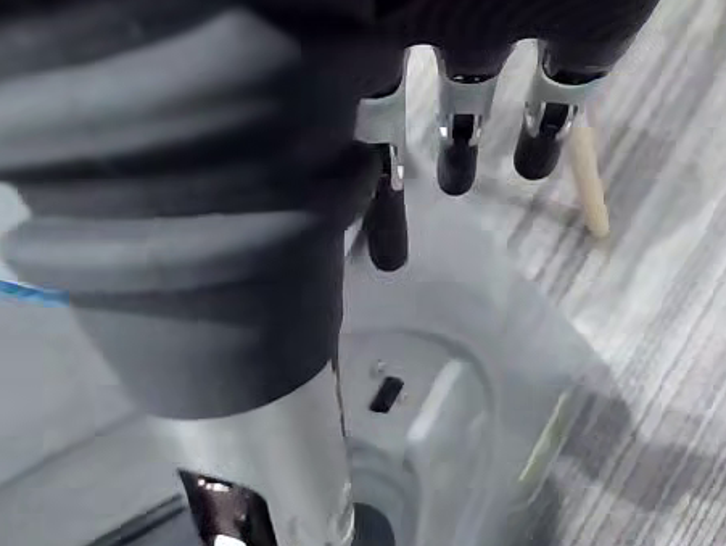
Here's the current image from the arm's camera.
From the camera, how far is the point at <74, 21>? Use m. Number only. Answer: 0.043
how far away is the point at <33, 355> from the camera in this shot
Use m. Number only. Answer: 0.122
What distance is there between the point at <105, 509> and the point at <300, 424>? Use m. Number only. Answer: 0.090
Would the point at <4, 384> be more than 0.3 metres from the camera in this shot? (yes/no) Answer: No.
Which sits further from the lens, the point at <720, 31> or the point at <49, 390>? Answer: point at <720, 31>
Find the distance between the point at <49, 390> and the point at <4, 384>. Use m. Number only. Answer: 0.009
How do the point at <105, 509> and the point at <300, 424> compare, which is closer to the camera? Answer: point at <300, 424>
